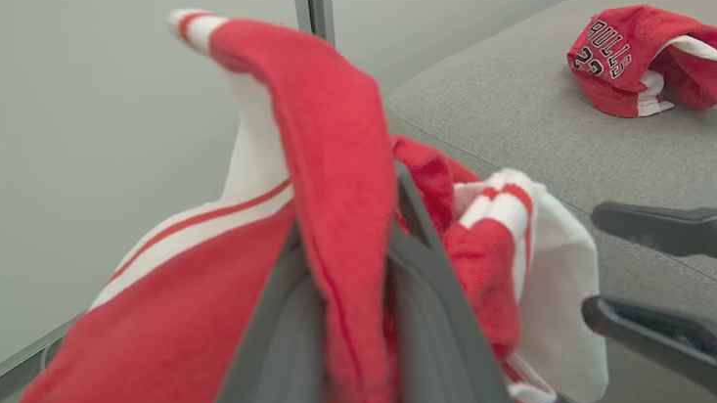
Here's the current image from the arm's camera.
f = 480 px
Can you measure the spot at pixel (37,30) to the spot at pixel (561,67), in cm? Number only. 61.3
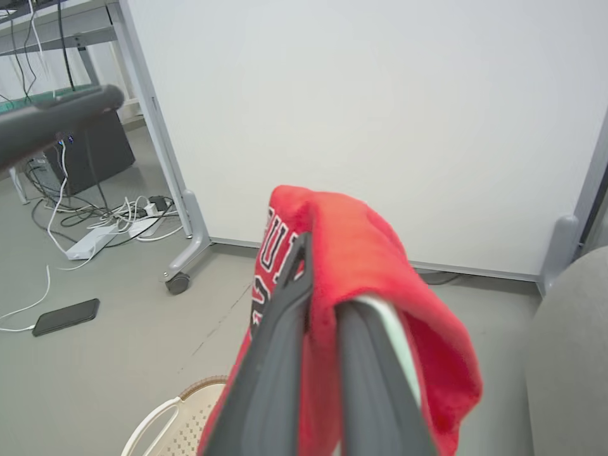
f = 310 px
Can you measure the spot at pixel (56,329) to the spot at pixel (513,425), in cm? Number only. 110.2
